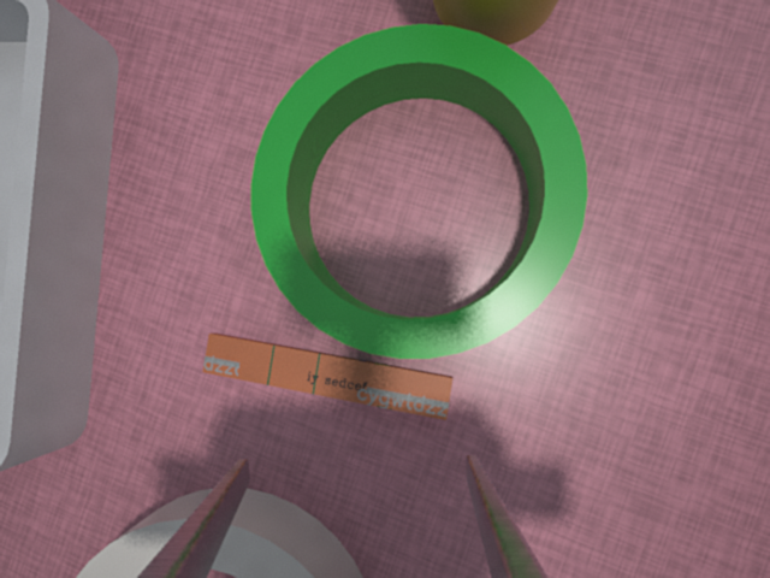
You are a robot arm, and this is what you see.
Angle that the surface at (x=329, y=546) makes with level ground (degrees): 90°
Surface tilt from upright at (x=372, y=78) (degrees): 1°
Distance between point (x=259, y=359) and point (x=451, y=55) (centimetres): 11.5 cm
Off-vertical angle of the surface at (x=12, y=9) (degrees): 0°
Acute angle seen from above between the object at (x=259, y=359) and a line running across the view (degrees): 9°
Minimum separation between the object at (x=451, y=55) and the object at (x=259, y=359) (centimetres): 0.6 cm
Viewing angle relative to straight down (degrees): 8°
